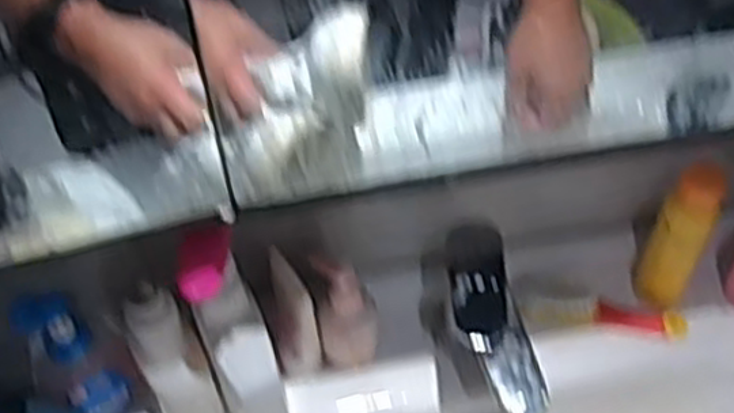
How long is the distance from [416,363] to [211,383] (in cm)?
20.4

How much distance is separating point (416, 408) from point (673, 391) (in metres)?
0.242

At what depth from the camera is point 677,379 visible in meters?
0.897

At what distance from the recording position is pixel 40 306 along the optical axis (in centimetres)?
77.0

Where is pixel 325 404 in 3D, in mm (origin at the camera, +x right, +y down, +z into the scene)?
(-40, 185, 882)

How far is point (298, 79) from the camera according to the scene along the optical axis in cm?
84.7

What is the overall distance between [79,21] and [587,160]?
0.493 meters

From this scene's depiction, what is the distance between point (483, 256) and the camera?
2.500 ft

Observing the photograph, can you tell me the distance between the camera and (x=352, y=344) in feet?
2.813

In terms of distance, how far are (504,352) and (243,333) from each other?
208 millimetres

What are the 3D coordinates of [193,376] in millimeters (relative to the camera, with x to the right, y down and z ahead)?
(-147, 144, 793)

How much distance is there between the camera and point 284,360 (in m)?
0.849

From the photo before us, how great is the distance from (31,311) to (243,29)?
0.338 m

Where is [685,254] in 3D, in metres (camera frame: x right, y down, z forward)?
(0.283, 0.043, 0.854)

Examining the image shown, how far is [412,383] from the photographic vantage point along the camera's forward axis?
903 millimetres

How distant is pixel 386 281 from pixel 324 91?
0.642ft

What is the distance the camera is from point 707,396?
89.0 centimetres

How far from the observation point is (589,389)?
91.1 cm
